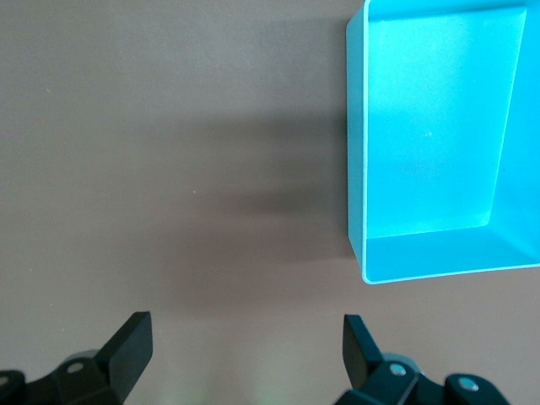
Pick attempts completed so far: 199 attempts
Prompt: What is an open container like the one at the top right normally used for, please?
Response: It is normally used for holding or storing things.

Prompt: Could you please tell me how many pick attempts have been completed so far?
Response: 199 attempts

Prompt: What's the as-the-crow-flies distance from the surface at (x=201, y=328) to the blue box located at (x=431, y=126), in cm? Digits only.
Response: 47.1

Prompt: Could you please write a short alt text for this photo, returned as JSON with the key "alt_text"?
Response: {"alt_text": "An empty bright blue container on a plain greyish surface, with two black gripper fingers at the bottom edge."}

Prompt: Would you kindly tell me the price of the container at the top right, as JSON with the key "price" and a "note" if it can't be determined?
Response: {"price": null, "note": "The photo doesn't show what the container cost, so I can't tell."}

